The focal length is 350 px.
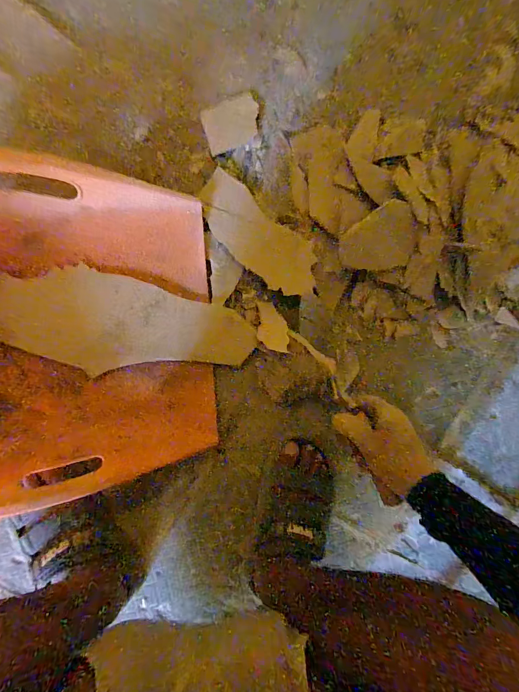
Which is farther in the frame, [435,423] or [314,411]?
[435,423]

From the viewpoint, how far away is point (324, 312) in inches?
20.92

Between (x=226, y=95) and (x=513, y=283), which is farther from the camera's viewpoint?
(x=513, y=283)

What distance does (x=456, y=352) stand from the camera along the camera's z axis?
58.7 centimetres

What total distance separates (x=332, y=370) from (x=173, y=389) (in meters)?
0.234

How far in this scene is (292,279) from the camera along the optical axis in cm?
52.3

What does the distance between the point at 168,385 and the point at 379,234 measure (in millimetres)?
389

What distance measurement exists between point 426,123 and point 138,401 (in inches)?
24.03

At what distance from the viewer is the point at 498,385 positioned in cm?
59.9

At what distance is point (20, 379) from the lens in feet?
1.508

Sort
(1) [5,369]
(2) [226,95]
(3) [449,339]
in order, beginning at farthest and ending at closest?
(3) [449,339], (2) [226,95], (1) [5,369]

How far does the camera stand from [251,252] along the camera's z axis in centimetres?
51.3

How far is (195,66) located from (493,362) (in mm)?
653

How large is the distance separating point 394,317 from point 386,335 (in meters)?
0.032

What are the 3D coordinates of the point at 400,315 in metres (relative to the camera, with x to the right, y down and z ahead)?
(0.228, -0.050, 0.567)

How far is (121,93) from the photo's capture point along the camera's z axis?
0.480m

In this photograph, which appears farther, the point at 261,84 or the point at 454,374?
the point at 454,374

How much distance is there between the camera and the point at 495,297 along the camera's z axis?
583 mm

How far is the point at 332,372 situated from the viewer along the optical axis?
0.506 m

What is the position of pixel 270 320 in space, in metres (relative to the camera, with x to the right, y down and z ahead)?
(0.016, -0.038, 0.520)

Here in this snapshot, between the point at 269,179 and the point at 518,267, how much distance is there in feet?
1.424

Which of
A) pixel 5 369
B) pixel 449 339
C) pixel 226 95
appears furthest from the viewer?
pixel 449 339

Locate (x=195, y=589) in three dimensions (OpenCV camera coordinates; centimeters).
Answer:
(-9.7, 37.3, 53.8)
